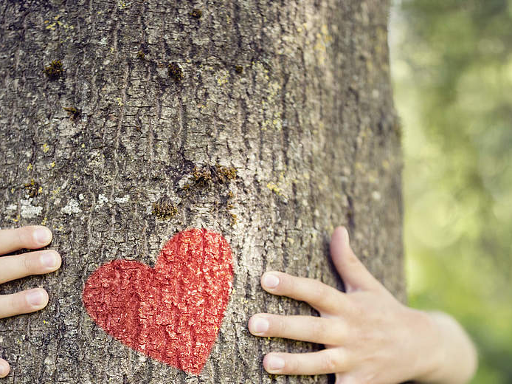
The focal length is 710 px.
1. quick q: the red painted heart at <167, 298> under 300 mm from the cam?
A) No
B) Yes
A
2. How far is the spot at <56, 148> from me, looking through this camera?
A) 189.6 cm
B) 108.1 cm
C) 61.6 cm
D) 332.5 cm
C
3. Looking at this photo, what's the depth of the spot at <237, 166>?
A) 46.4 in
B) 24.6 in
B
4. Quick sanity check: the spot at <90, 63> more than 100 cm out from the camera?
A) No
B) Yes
A
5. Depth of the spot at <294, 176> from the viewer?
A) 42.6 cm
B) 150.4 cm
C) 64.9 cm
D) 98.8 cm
C
